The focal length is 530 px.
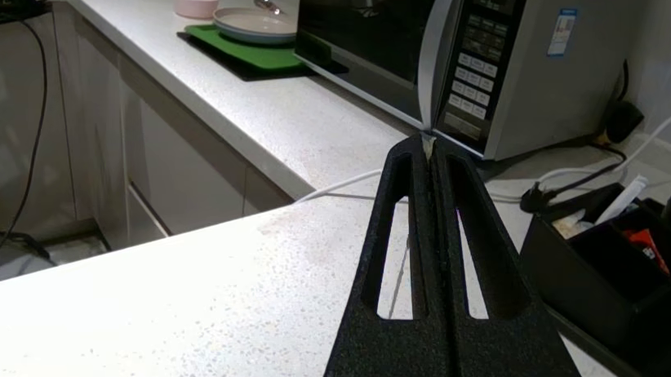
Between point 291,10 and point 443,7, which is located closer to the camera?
point 443,7

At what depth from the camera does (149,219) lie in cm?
130.6

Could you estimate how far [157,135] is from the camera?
3.760ft

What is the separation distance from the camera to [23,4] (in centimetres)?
124.4

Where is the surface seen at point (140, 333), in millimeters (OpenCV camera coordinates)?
(-150, 113, 432)

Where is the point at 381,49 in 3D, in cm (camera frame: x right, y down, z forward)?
(7.5, -21.7, 82.5)

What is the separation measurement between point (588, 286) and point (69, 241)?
164.2cm

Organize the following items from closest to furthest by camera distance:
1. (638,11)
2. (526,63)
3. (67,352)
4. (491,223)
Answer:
1. (491,223)
2. (67,352)
3. (526,63)
4. (638,11)

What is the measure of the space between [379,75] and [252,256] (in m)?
0.425

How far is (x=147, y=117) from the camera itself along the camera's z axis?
1176mm

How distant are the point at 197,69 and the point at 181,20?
337 millimetres

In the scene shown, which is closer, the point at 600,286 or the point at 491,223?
the point at 491,223

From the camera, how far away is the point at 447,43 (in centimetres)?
70.7

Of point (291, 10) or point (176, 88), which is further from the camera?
point (291, 10)

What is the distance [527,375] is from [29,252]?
156.0 centimetres

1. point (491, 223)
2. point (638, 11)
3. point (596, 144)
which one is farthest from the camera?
point (596, 144)

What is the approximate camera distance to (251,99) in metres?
0.889

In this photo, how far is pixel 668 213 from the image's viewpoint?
562 millimetres

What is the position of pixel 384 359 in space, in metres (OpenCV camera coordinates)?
(0.007, 0.025, 0.077)

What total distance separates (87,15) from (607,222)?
124.2 centimetres

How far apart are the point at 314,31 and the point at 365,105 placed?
163mm

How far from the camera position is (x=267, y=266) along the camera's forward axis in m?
0.519

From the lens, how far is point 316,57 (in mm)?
962
